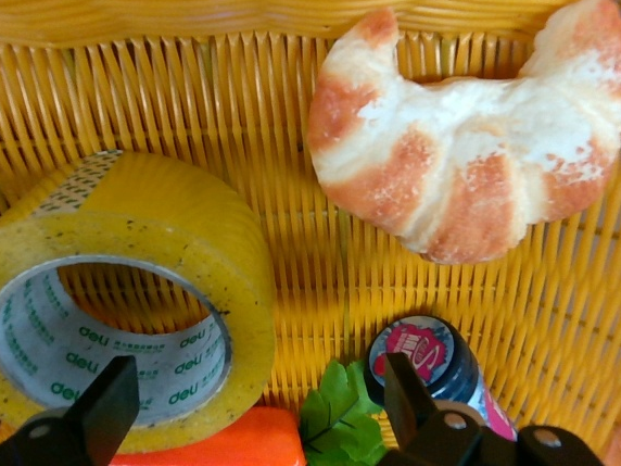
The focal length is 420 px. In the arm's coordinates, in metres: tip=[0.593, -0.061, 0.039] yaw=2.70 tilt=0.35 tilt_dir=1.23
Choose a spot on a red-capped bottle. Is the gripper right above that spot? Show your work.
Red-capped bottle: at (423, 355)
Going straight down, the gripper lands at: (262, 360)
Error right in the picture ≈ 0.070 m
Error up in the picture ≈ -0.015 m
Picture right, in the arm's axes = (cos(yaw), sin(yaw)) = (cos(2.70), sin(2.70)) = (-0.904, 0.427)
Picture up, in the arm's axes = (-sin(yaw), cos(yaw)) = (-0.427, -0.904)
Move = error right × picture right + error up × picture up = 0.070 × (-0.904, 0.427) + (-0.015) × (-0.427, -0.904) = (-0.057, 0.043) m
New position = tip + move = (0.593, -0.061) + (-0.057, 0.043) = (0.536, -0.018) m
Distance to move = √((-0.057)² + 0.043²) = 0.071 m
Lined up (within 0.02 m)? 0.071 ≥ 0.02, so no
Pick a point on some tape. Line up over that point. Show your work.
Tape: at (103, 303)
Going straight down, the gripper lands at: (262, 360)
Error right in the picture ≈ -0.074 m
Error up in the picture ≈ 0.000 m
Picture right, in the arm's axes = (cos(yaw), sin(yaw)) = (cos(2.70), sin(2.70)) = (-0.904, 0.427)
Picture up, in the arm's axes = (-sin(yaw), cos(yaw)) = (-0.427, -0.904)
Move = error right × picture right + error up × picture up = -0.074 × (-0.904, 0.427) + 0.000 × (-0.427, -0.904) = (0.067, -0.032) m
New position = tip + move = (0.593, -0.061) + (0.067, -0.032) = (0.660, -0.093) m
Distance to move = √(0.067² + (-0.032)²) = 0.074 m
Lined up to begin with (within 0.02 m)? 0.074 ≥ 0.02, so no
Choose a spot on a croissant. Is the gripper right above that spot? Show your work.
Croissant: at (471, 150)
Going straight down, the gripper lands at: (262, 360)
Error right in the picture ≈ 0.065 m
Error up in the picture ≈ 0.086 m
Picture right, in the arm's axes = (cos(yaw), sin(yaw)) = (cos(2.70), sin(2.70)) = (-0.904, 0.427)
Picture up, in the arm's axes = (-sin(yaw), cos(yaw)) = (-0.427, -0.904)
Move = error right × picture right + error up × picture up = 0.065 × (-0.904, 0.427) + 0.086 × (-0.427, -0.904) = (-0.095, -0.050) m
New position = tip + move = (0.593, -0.061) + (-0.095, -0.050) = (0.498, -0.111) m
Distance to move = √((-0.095)² + (-0.050)²) = 0.107 m
Lined up (within 0.02 m)? 0.107 ≥ 0.02, so no
